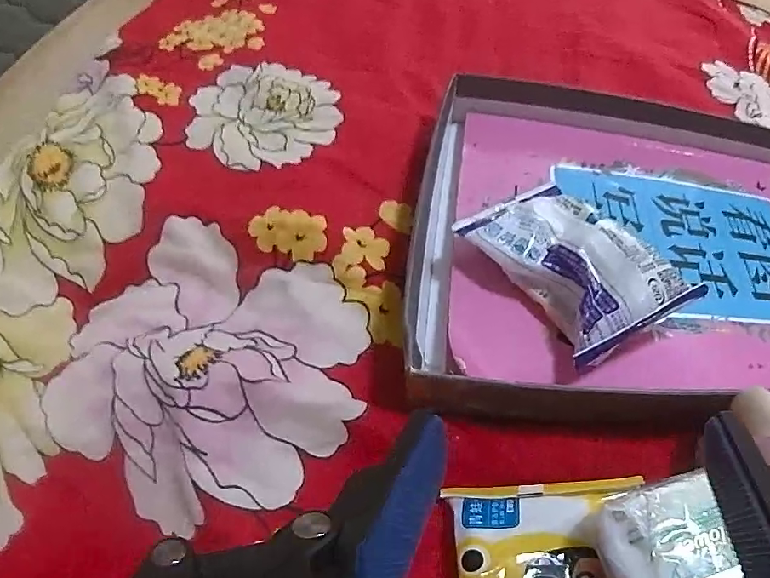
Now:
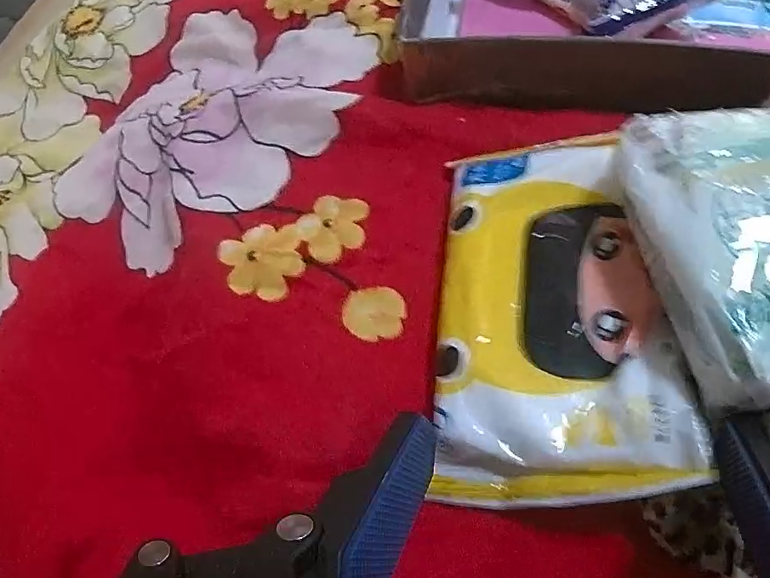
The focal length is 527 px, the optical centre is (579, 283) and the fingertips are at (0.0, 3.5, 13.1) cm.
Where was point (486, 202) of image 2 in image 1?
[490, 549]
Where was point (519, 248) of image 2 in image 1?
out of view
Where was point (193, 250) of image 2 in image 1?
[219, 541]
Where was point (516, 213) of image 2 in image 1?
[515, 561]
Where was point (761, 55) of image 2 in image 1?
[715, 397]
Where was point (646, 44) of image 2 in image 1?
[622, 392]
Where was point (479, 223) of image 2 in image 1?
[486, 568]
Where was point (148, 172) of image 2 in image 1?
[149, 423]
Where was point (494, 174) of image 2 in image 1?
[491, 517]
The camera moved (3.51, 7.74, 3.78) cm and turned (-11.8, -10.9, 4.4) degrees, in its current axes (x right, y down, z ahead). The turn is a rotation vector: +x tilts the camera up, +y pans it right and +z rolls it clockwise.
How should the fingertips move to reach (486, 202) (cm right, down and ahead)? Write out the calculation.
Match in image 1: (490, 549)
Lens distortion: too large to triangulate
Depth ≈ 14.8 cm
Right of the camera = (x - centre x) * depth / focal length = (486 - 579) * 14.8 / 527 = -2.6 cm
Down from the camera = (y - centre y) * depth / focal length = (202 - 283) * 14.8 / 527 = -2.3 cm
From the fingertips = (right, down, depth) - fingertips = (-2.6, -2.3, 14.8) - (0.0, 3.5, 13.1) = (-2.6, -5.8, 1.7) cm
Between the fingers? no
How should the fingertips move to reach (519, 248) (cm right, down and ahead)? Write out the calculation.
Match in image 1: out of view, so can't triangulate
Depth ≈ 14.0 cm
Right of the camera = (x - centre x) * depth / focal length = (519 - 579) * 14.0 / 527 = -1.6 cm
Down from the camera = (y - centre y) * depth / focal length = (248 - 283) * 14.0 / 527 = -0.9 cm
From the fingertips = (right, down, depth) - fingertips = (-1.6, -0.9, 14.0) - (0.0, 3.5, 13.1) = (-1.6, -4.4, 0.9) cm
Between the fingers? no
